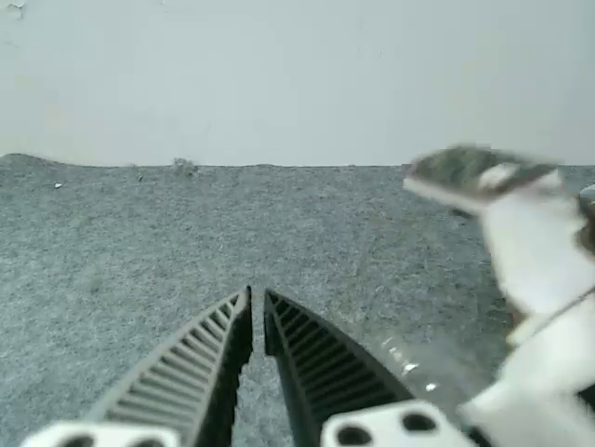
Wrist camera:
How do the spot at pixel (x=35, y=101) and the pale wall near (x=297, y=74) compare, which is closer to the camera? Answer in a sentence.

That's the pale wall near (x=297, y=74).

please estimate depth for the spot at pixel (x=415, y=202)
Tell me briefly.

Depth: 52 centimeters.

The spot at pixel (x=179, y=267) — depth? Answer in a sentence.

The spot at pixel (x=179, y=267) sits about 46 centimeters away.

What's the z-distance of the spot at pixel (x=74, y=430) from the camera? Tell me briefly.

Depth: 7 centimeters.

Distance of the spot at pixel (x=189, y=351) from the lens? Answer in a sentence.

The depth is 10 centimeters.

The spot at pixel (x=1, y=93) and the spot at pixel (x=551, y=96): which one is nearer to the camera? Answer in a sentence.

The spot at pixel (x=551, y=96) is closest.

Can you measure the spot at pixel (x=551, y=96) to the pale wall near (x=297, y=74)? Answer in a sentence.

My estimate is 32 centimeters.

